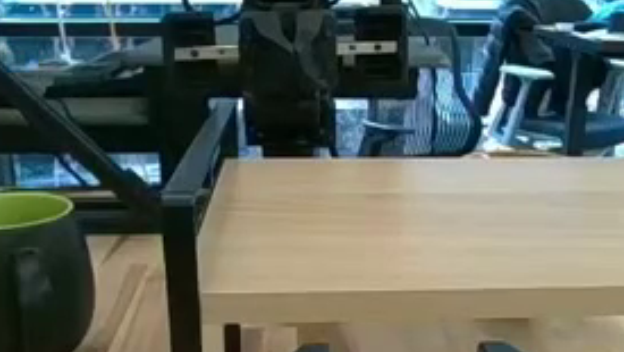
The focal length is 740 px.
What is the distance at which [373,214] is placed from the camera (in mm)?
342

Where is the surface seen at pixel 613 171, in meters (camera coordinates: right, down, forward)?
(0.175, -0.002, 0.420)

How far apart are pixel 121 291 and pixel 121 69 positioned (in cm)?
63.3

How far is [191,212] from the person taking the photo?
242 mm

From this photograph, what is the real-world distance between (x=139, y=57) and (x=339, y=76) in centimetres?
65.2

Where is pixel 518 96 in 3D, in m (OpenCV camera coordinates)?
(0.942, -0.356, 3.351)

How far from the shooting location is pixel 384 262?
0.277 meters

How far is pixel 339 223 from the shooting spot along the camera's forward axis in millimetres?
325

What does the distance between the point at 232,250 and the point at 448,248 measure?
0.086 metres

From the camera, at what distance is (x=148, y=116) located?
1078mm

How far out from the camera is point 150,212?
74.7 centimetres

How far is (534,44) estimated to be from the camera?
3258mm

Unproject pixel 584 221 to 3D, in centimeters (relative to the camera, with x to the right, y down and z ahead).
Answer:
(12.4, 2.1, 32.8)

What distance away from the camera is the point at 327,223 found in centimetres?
32.5

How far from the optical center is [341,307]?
0.252 meters

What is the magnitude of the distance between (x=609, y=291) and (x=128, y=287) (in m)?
0.454

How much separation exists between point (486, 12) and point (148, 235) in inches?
123.67

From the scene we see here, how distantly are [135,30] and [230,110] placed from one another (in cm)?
329.5
